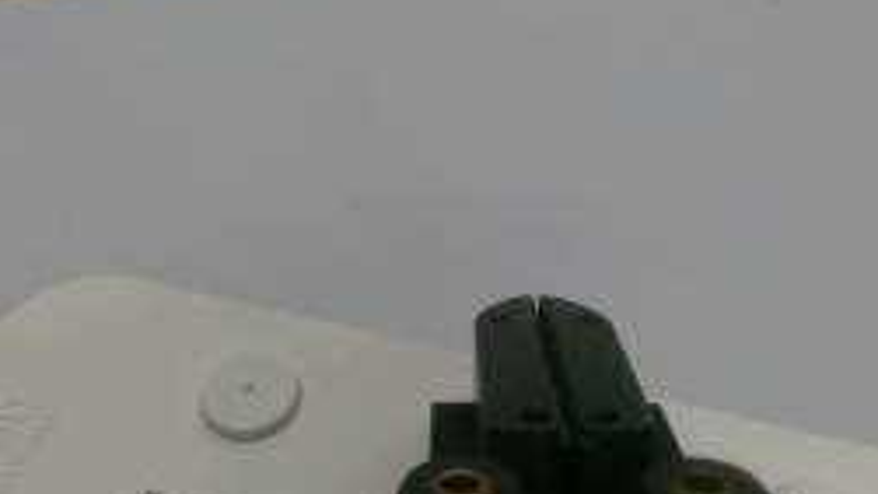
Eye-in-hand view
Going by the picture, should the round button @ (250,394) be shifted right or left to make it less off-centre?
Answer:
Right.
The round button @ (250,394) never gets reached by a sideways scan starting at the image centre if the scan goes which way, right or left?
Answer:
Right.
